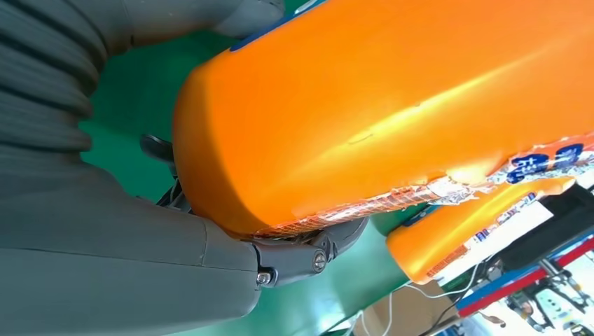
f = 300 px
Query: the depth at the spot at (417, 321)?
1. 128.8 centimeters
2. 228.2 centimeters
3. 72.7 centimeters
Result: 3.
